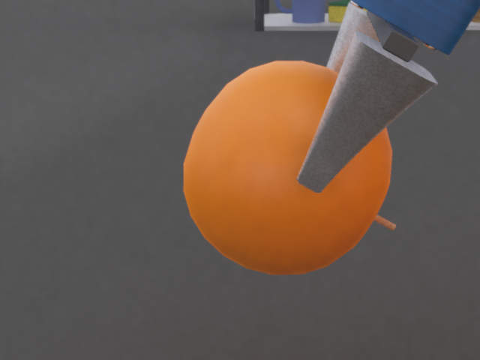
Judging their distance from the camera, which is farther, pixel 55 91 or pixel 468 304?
pixel 55 91

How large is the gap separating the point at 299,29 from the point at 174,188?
2.965 feet

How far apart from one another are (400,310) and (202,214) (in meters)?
0.174

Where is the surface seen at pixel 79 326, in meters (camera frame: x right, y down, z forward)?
(-0.085, 0.077, 0.371)

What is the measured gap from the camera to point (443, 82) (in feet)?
3.039

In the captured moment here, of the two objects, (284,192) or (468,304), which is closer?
(284,192)

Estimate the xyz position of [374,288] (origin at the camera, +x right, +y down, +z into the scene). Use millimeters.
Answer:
(77, 62, 405)

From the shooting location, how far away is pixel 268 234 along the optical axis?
23.9 cm

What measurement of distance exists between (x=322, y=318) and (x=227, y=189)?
16.1cm

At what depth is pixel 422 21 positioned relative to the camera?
0.705 feet

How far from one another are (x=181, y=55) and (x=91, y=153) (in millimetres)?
530

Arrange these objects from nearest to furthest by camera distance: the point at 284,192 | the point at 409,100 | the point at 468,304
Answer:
the point at 409,100 < the point at 284,192 < the point at 468,304

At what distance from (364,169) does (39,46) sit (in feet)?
3.670

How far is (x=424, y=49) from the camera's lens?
1.164 m

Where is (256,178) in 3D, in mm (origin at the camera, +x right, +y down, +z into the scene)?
(6, -1, 233)

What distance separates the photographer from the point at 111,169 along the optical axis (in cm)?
61.1

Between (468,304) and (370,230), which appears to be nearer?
(468,304)

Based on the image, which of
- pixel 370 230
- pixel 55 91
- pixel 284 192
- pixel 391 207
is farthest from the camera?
pixel 55 91

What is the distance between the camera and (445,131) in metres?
0.707

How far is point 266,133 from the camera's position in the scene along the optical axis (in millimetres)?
234

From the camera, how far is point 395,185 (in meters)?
0.563

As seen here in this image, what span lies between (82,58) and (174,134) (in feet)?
1.616

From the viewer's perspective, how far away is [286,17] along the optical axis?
5.015ft
